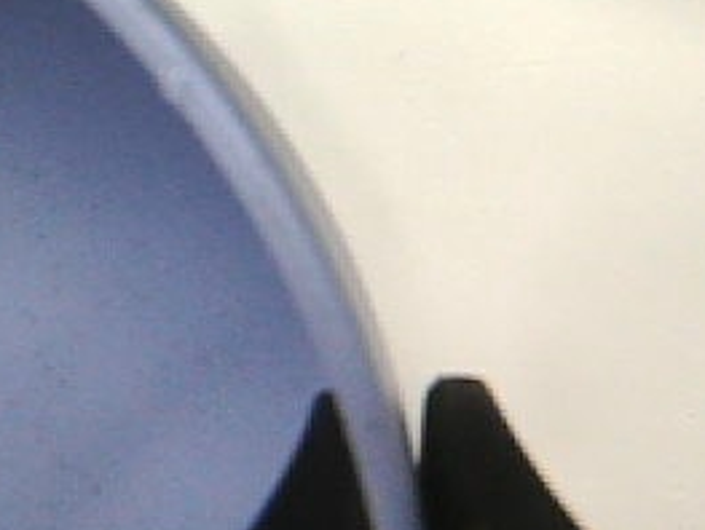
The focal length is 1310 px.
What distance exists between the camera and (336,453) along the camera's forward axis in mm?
100

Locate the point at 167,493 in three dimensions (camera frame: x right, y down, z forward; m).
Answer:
(-0.020, 0.024, 0.145)

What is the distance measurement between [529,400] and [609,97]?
3.93 inches

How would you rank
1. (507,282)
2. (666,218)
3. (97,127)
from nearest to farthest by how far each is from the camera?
1. (97,127)
2. (666,218)
3. (507,282)

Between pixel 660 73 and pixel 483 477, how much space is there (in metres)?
0.260

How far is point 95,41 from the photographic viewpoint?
134 mm

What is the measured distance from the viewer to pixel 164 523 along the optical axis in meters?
0.146

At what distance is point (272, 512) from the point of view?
0.305 feet

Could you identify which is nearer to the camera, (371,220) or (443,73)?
(443,73)

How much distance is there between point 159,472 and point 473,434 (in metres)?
0.053

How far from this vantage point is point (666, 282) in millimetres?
360

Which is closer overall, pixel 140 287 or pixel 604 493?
pixel 140 287

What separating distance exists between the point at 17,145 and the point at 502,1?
230 mm

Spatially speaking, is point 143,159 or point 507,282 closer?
point 143,159

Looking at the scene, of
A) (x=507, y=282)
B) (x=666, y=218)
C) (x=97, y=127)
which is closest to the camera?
(x=97, y=127)

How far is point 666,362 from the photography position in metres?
0.369

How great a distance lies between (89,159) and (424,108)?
24.2cm

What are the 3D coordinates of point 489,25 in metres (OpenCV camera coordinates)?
(0.038, -0.066, 0.355)

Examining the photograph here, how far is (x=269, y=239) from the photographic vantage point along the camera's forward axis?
33.7cm

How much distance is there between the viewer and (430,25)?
36.4 centimetres

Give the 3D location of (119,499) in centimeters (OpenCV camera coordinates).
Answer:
(-2.5, 2.5, 14.7)

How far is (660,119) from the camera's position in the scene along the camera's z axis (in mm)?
342
